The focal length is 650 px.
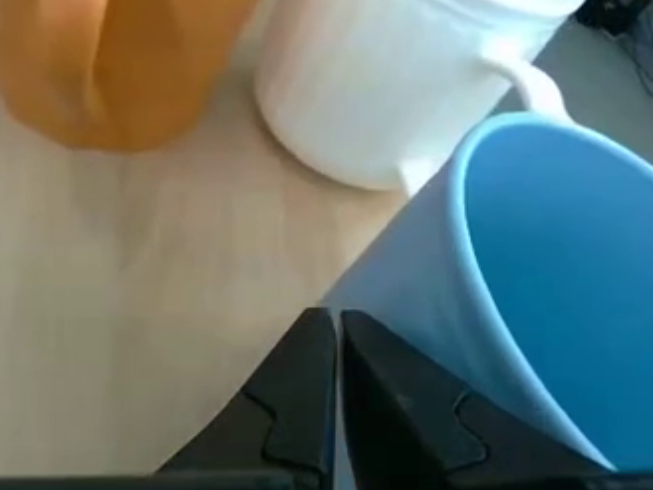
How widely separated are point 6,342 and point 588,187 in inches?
5.56

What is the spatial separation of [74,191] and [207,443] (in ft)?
0.473

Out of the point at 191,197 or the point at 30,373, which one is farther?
the point at 191,197

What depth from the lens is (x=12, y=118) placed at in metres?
0.193

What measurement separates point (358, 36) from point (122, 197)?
0.085m

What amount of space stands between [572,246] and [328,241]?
8.8 cm

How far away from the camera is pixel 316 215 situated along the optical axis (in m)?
0.224

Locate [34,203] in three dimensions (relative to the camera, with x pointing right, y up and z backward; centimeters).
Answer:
(-8.4, 1.2, -17.9)

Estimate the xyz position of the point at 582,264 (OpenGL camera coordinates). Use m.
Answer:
(0.059, -0.004, -0.153)

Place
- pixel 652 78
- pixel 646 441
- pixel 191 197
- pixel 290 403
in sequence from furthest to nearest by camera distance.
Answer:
pixel 652 78
pixel 191 197
pixel 646 441
pixel 290 403

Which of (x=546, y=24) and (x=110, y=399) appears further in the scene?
(x=546, y=24)

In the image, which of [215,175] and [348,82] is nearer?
[348,82]

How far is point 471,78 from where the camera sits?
18.7 cm

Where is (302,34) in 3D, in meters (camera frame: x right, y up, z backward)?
(-0.008, 0.065, -0.197)

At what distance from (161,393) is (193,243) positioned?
50 millimetres

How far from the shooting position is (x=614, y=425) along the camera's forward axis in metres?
0.152

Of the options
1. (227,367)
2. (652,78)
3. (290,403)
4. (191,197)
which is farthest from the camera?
(652,78)

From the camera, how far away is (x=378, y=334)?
9.4 centimetres

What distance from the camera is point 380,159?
21.6cm

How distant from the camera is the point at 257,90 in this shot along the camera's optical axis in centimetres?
23.1

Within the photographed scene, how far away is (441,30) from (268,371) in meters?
0.126

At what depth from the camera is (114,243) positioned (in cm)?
18.4

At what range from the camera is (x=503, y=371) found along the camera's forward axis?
0.090 m
